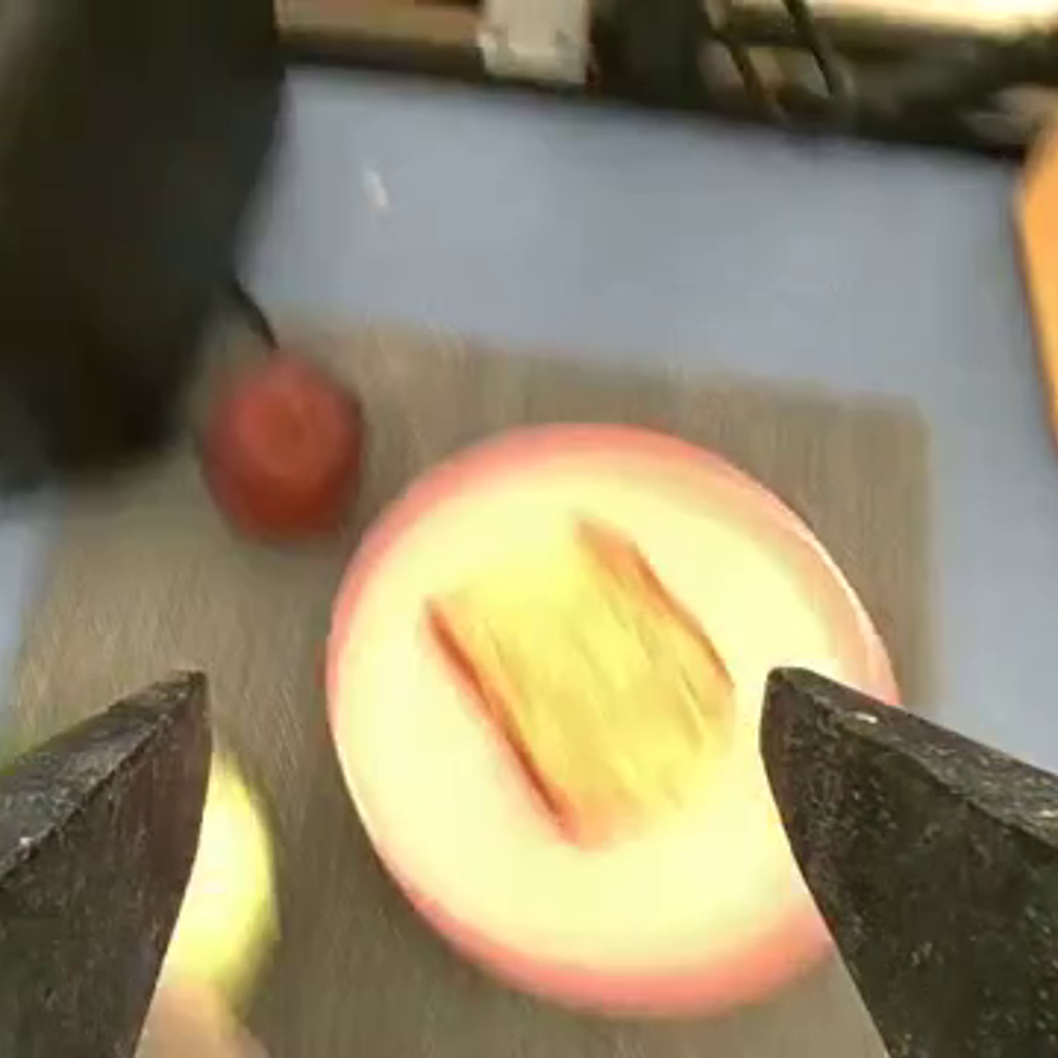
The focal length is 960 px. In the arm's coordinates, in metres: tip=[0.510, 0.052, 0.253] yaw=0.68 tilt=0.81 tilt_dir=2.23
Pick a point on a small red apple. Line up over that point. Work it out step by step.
Small red apple: pixel (283, 445)
Where the gripper would land: (445, 897)
Error right in the image ≈ -0.054 m
Error up in the image ≈ 0.140 m
Image right, in the arm's axes = (cos(yaw), sin(yaw)) = (cos(0.68), sin(0.68)) = (0.778, 0.629)
Image up, in the arm's axes = (-sin(yaw), cos(yaw)) = (-0.629, 0.778)
Move = error right · image right + error up · image up = -0.054 · (0.778, 0.629) + 0.140 · (-0.629, 0.778) = (-0.130, 0.075) m
Goal = tip + move = (0.510, 0.052) + (-0.130, 0.075) = (0.380, 0.127) m
Distance to move = √((-0.130)² + 0.075²) = 0.150 m
Lined up before the move (within 0.02 m)? 0.150 ≥ 0.02, so no
